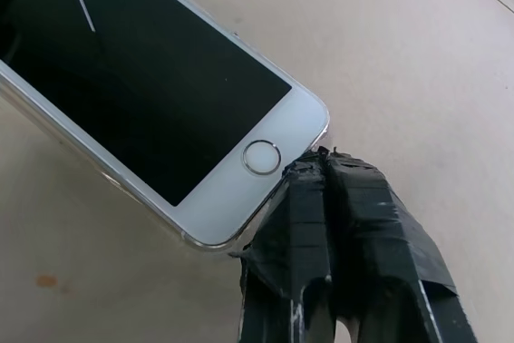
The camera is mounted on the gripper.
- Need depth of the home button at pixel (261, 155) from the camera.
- 4.1 in
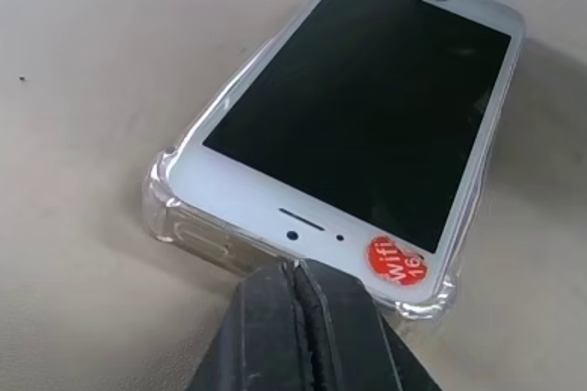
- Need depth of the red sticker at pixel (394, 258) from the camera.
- 4.3 in
